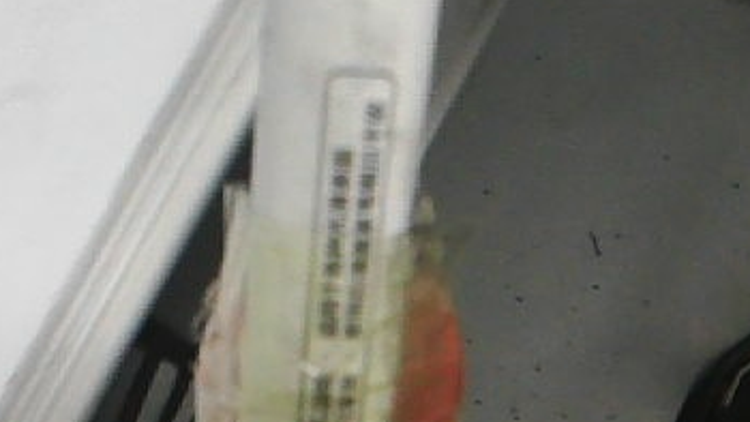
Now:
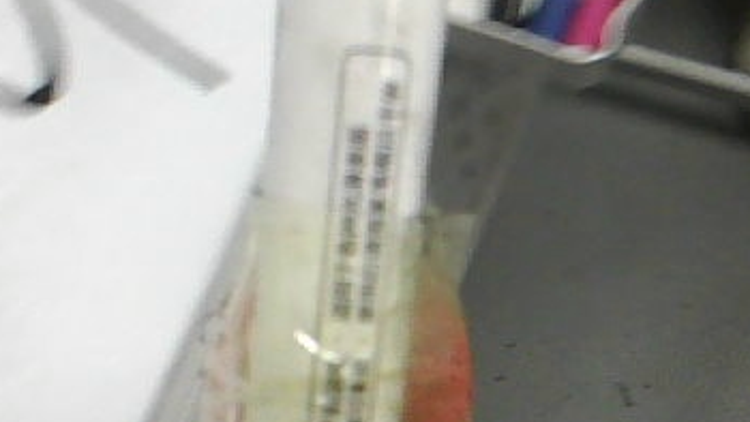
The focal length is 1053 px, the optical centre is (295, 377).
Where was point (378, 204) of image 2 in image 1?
moved
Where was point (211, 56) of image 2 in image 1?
out of view
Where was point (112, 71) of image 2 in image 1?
out of view
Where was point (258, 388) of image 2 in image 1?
moved
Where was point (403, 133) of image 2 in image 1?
moved
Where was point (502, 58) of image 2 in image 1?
out of view
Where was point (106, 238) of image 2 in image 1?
out of view
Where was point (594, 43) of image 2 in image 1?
out of view
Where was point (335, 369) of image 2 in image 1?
moved
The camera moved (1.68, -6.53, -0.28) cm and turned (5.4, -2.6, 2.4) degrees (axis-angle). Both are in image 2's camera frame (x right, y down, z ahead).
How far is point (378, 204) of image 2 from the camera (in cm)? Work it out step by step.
Match in image 1: it moved, so can't triangulate
Depth: about 8.6 cm
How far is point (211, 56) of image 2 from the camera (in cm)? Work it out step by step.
Match in image 1: out of view, so can't triangulate
Depth: about 25.0 cm
